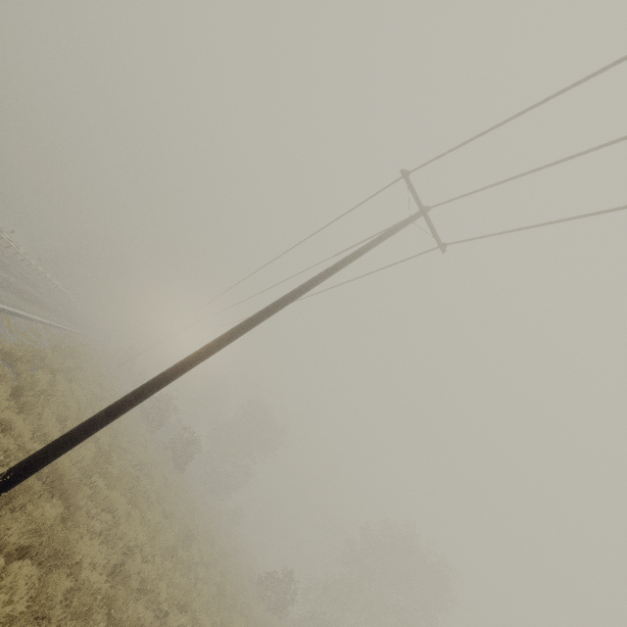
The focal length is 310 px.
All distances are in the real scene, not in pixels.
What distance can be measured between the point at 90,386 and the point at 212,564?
1121cm

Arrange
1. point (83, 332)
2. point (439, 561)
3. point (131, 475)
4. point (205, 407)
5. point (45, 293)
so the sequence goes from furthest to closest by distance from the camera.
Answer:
point (205, 407) > point (83, 332) > point (439, 561) > point (45, 293) > point (131, 475)

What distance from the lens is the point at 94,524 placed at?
24.6ft

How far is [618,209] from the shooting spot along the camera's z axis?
251 inches

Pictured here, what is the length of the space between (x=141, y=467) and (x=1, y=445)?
11161 millimetres

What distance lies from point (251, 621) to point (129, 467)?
8.88 m

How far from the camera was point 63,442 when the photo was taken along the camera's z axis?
5.07 meters

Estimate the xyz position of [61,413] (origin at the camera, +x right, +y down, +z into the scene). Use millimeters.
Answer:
(-8173, 3253, 10156)

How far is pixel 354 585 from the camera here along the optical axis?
30.9 meters

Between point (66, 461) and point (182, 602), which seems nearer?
point (66, 461)

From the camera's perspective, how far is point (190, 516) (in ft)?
60.7

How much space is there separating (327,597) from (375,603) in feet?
19.4

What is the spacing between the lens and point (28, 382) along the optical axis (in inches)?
326

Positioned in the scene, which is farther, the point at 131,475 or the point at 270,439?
the point at 270,439

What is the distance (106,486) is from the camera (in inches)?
356

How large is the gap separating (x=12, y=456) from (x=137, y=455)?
11.2 metres

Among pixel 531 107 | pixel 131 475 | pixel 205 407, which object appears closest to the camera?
pixel 531 107

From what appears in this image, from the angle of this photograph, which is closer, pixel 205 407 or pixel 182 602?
pixel 182 602
